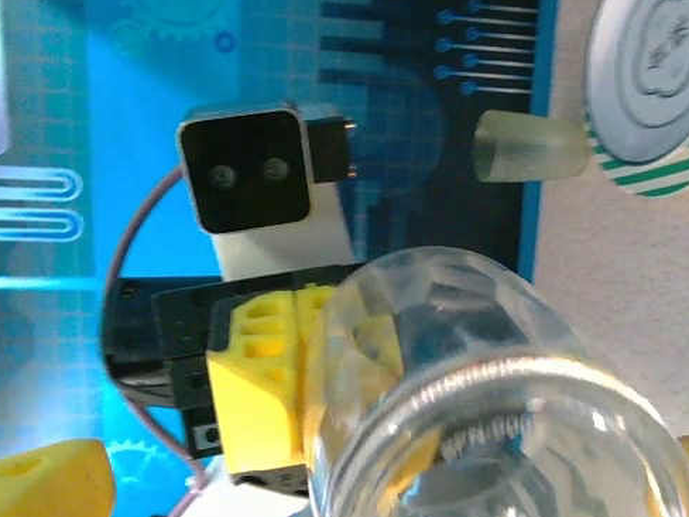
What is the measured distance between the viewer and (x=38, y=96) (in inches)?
28.80

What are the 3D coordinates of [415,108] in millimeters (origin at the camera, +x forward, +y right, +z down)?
(773, 101, -211)

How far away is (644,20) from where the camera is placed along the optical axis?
47.0 cm

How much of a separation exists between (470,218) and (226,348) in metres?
0.695

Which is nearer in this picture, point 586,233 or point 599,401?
point 599,401

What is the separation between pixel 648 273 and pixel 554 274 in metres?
0.189

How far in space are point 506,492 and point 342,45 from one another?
748 mm

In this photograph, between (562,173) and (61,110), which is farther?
(61,110)

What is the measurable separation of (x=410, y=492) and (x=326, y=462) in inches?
0.59

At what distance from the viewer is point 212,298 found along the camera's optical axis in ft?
0.647

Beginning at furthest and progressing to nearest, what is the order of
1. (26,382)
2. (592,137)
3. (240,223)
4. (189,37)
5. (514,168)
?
(26,382)
(189,37)
(514,168)
(592,137)
(240,223)

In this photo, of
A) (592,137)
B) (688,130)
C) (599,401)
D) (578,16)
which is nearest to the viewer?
(599,401)

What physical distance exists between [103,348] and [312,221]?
5.25 inches

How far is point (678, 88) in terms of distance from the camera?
1.395ft

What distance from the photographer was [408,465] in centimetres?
7.7

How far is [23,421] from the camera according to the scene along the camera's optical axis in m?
0.793

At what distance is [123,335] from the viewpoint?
26.7 cm

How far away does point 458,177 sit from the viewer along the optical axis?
0.794 m

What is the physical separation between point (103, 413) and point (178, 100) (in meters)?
0.449

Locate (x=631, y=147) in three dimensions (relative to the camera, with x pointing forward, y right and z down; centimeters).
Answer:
(46.8, 25.2, -9.7)

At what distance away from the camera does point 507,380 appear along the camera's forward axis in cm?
7.6

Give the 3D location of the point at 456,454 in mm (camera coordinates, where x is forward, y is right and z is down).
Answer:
(77, 16, 28)

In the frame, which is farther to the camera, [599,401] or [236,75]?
[236,75]
